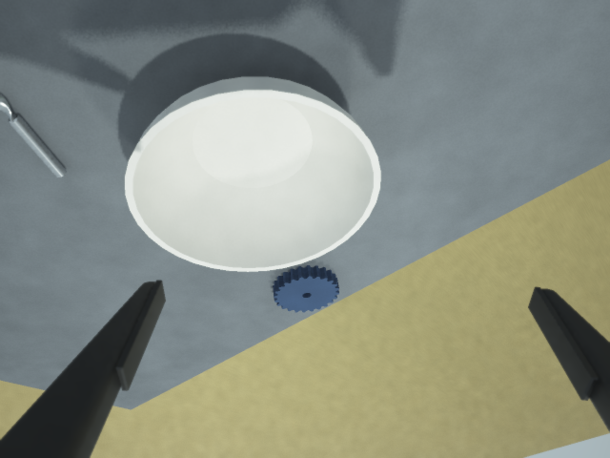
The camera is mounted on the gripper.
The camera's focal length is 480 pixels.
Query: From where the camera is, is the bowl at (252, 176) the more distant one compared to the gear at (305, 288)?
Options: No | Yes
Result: No
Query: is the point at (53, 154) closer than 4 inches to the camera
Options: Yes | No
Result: No
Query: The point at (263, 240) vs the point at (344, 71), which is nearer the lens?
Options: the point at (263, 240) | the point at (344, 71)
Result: the point at (344, 71)
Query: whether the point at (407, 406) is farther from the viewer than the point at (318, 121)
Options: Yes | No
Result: Yes
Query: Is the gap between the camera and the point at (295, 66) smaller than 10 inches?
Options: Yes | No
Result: Yes
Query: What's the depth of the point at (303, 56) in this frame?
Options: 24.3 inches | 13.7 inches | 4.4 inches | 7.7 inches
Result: 7.7 inches
